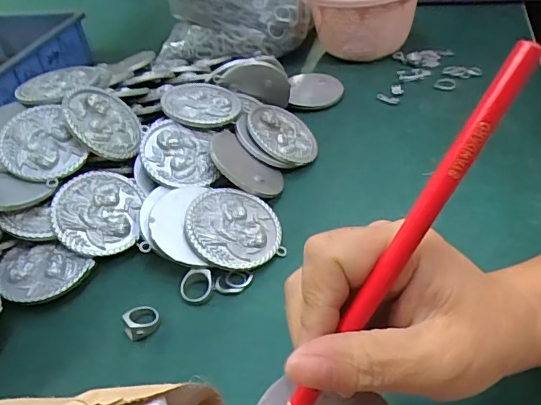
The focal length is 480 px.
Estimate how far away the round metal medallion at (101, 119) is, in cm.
41.5
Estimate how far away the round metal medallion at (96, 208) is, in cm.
38.7
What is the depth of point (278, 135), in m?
0.45
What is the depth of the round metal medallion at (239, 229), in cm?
37.0
